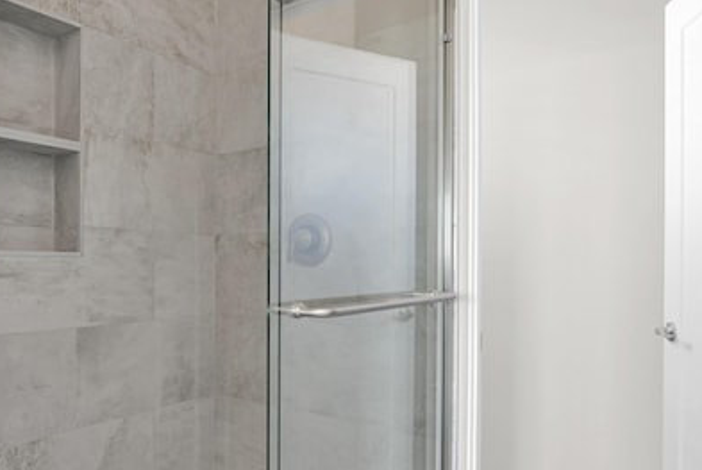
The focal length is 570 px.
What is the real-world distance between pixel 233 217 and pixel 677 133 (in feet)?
5.24

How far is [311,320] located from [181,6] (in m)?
1.63

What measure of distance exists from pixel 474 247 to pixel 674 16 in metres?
1.16

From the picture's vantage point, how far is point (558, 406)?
259cm

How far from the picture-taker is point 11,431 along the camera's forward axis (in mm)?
1512

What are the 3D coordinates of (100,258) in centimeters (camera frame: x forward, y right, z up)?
(183, -85, -8)

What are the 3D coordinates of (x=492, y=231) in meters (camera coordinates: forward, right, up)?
(2.76, 0.63, 0.01)

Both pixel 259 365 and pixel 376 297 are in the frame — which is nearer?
pixel 376 297

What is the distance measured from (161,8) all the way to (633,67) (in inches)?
74.1

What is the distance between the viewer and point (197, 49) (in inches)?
90.8

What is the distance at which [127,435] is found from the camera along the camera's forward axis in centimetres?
188

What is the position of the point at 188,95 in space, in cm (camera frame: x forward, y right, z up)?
(225, -66, 55)

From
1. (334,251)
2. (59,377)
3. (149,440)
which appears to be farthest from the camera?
(149,440)

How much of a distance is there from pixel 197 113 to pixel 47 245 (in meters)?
0.84

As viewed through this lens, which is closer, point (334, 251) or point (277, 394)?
point (277, 394)

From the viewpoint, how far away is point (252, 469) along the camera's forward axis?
7.16 ft

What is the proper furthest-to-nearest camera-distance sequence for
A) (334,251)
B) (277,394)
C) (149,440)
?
(149,440) > (334,251) > (277,394)

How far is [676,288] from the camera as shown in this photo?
2.09 m

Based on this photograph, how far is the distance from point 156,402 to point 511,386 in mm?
1592

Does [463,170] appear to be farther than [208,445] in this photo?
No

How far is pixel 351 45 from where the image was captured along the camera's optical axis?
4.33 ft

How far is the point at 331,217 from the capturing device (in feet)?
3.98

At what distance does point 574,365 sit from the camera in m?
2.58
